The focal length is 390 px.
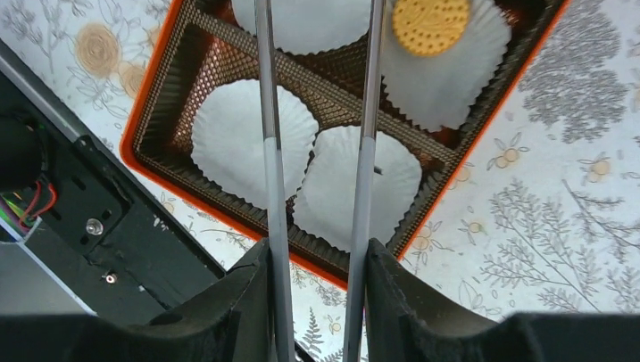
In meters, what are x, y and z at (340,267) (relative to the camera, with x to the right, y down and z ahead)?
(0.014, 0.060, 0.265)

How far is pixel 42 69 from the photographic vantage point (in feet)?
1.046

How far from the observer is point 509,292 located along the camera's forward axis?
293mm

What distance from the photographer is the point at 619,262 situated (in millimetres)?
275

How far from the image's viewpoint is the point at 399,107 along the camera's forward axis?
253mm

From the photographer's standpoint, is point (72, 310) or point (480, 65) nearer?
point (480, 65)

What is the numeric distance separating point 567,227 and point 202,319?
28.9 cm

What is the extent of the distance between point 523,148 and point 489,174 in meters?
0.029

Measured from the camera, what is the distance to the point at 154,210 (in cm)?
32.9

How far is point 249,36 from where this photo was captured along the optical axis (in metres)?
0.246

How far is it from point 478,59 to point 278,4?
139 millimetres

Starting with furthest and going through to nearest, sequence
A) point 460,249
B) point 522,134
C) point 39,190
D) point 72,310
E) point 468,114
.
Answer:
point 72,310 → point 39,190 → point 460,249 → point 522,134 → point 468,114

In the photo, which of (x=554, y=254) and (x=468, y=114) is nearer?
(x=468, y=114)

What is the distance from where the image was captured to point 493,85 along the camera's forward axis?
232 millimetres

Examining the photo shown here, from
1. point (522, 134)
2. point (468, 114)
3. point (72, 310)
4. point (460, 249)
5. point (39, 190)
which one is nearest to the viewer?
point (468, 114)

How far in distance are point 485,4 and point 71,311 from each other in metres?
0.429

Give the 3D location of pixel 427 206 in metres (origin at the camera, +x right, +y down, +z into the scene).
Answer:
(0.066, 0.016, 0.239)

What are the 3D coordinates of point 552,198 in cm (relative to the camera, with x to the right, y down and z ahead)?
(16.8, 1.3, 27.4)

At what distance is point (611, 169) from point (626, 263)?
72mm

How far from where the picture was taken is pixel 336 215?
0.296 metres

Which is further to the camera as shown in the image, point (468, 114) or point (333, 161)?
point (333, 161)

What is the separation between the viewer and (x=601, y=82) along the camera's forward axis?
25.5 centimetres

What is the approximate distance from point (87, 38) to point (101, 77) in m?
0.030
